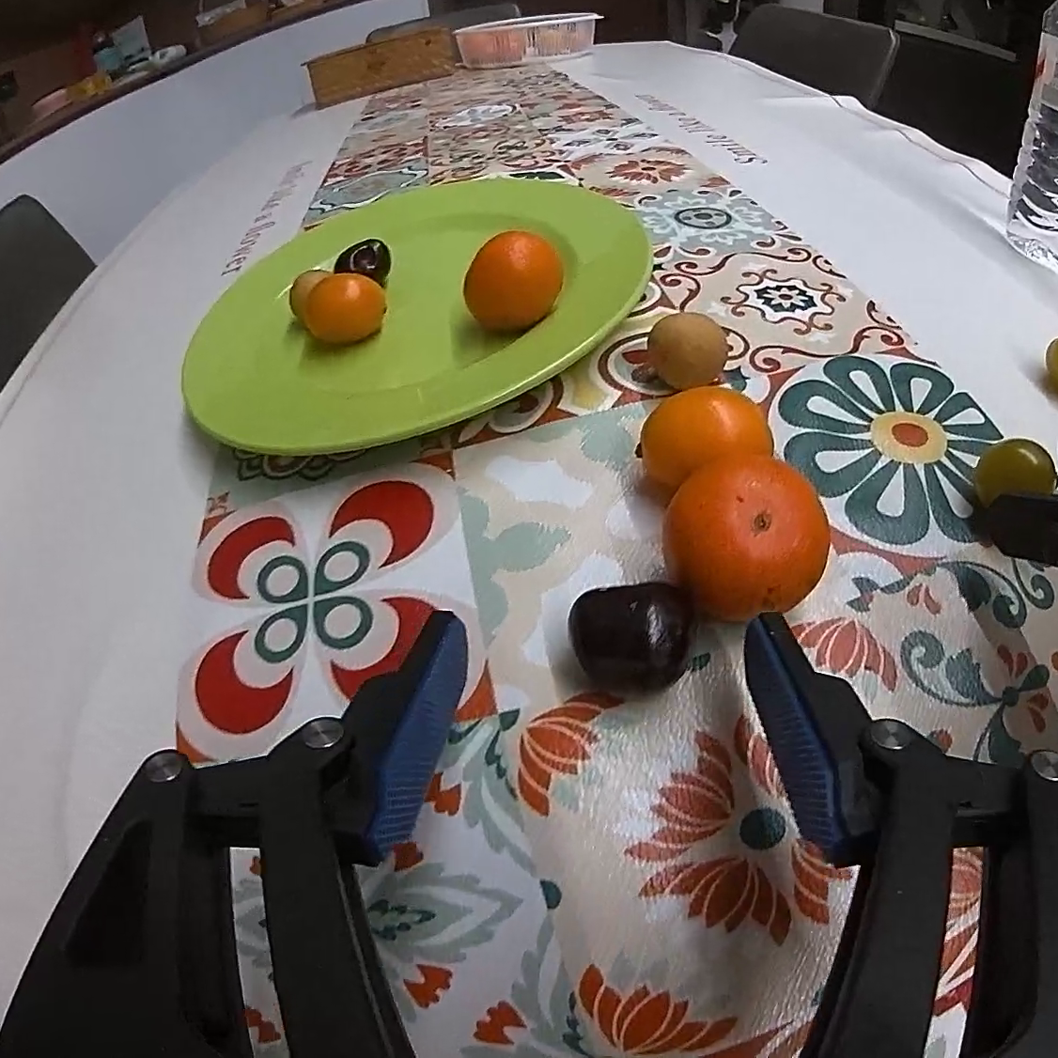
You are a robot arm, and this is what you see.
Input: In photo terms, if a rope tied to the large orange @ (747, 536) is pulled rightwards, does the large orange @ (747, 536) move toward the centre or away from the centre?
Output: Away from the centre
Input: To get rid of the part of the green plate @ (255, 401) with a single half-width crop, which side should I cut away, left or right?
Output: Left
